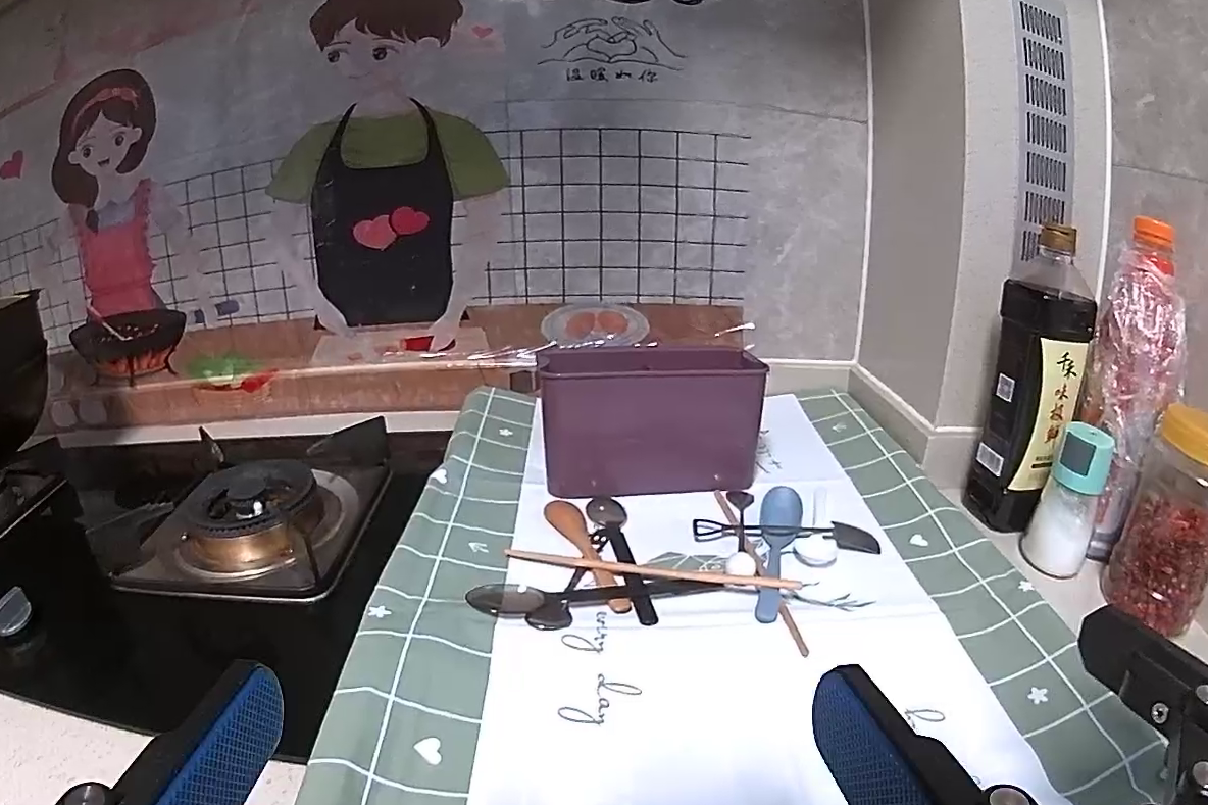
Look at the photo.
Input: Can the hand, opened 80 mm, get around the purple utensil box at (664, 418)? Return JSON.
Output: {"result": false}
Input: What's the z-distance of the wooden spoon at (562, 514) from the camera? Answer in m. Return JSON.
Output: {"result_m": 0.494}
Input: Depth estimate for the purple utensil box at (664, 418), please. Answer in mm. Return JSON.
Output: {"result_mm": 491}
